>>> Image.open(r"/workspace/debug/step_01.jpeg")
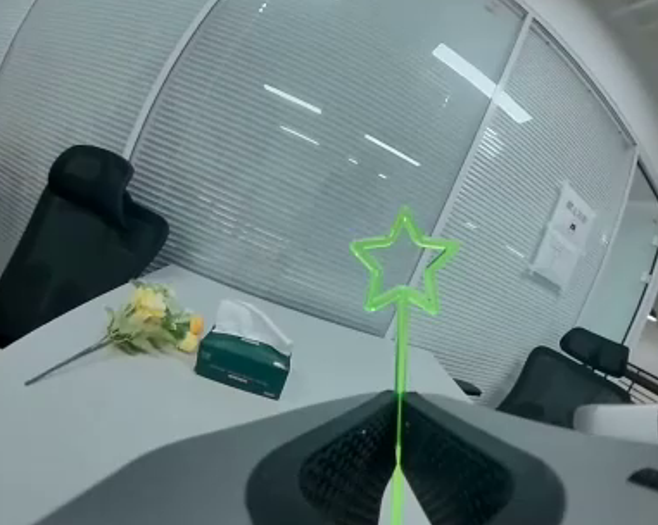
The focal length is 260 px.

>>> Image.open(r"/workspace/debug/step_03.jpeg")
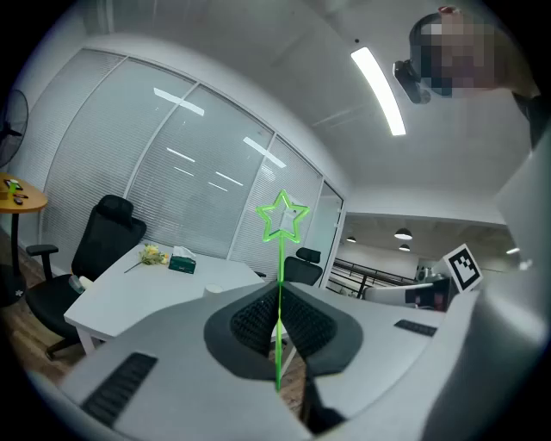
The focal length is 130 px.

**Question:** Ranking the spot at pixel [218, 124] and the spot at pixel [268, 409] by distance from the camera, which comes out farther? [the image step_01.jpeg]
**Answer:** The spot at pixel [218, 124].

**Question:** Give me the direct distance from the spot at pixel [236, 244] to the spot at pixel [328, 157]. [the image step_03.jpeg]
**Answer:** 86.5 inches.

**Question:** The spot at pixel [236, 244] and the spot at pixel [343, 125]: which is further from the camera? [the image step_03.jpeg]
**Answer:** The spot at pixel [343, 125].

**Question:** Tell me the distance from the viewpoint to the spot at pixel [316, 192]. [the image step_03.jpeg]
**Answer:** 80.3 inches.

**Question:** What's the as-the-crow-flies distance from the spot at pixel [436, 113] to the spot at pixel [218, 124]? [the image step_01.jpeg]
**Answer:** 28.8 inches.

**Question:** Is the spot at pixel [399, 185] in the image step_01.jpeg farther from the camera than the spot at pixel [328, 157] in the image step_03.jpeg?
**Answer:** No.

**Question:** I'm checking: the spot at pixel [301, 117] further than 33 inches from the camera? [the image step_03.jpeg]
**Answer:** Yes.

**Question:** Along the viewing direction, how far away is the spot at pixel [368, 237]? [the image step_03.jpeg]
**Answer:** 199.8 inches.

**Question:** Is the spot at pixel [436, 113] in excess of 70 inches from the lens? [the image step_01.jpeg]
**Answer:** No.

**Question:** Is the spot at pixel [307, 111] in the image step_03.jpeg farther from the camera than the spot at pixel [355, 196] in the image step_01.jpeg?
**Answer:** Yes.

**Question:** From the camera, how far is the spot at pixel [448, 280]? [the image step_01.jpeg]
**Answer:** 36.3 inches.

